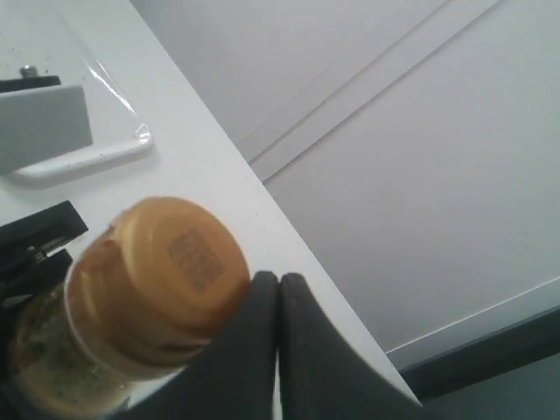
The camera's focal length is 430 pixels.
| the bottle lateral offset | left by 3 cm |
